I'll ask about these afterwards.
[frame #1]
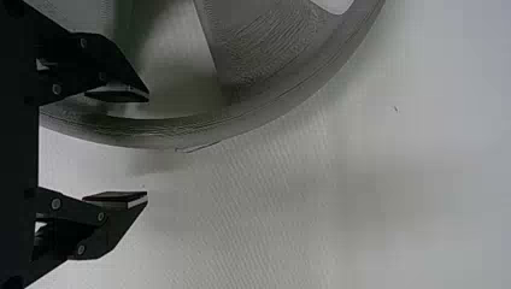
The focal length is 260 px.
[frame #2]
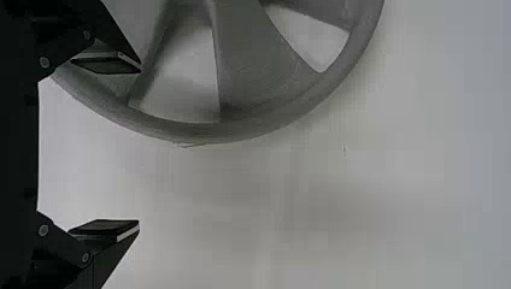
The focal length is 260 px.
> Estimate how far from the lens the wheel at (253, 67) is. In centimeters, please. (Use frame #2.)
22.4 cm
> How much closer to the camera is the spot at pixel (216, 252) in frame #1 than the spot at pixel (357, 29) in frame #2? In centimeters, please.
3.5 cm
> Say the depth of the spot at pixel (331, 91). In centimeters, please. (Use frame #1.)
18.9 cm
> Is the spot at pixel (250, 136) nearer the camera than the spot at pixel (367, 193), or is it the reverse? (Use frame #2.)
The spot at pixel (250, 136)
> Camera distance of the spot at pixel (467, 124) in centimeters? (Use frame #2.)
26.7 cm
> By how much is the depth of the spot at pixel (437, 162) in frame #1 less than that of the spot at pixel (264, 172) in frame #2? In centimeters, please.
5.2 cm
